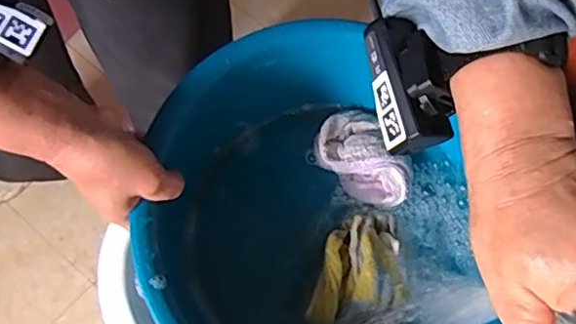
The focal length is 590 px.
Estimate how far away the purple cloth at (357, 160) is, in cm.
58.7
